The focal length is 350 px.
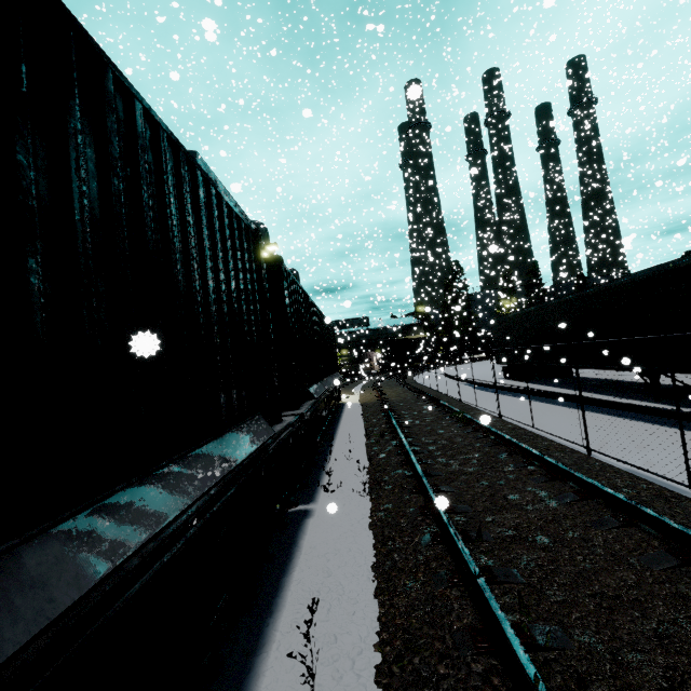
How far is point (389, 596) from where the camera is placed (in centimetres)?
324

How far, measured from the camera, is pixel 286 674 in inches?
96.6

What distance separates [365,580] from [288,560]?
2.97 ft

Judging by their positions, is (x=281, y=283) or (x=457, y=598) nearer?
(x=457, y=598)

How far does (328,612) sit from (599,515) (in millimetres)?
3368

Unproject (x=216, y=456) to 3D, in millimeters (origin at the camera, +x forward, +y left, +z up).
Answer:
(2539, 948, -813)

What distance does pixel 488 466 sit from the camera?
6.21 m

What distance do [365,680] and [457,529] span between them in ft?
6.56

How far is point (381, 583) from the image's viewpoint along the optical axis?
136 inches

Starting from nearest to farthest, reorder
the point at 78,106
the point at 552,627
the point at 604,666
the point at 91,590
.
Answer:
the point at 91,590 < the point at 78,106 < the point at 604,666 < the point at 552,627

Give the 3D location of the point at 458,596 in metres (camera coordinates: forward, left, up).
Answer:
(3.04, -0.99, -2.21)

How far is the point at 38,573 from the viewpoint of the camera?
1146 mm

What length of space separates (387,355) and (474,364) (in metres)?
11.1

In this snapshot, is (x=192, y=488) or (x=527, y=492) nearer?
(x=192, y=488)

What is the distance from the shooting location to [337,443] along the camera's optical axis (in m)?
9.16

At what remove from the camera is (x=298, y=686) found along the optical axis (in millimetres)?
2369

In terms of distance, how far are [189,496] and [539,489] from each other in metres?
4.95

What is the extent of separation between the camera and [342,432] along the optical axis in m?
10.6

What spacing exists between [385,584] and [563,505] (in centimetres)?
264

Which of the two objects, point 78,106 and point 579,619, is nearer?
point 78,106

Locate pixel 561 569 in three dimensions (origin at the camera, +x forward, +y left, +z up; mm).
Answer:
(3260, -2042, -2114)

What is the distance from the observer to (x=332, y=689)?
93.2 inches

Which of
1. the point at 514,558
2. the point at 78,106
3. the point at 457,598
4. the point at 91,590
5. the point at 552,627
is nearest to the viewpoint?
the point at 91,590
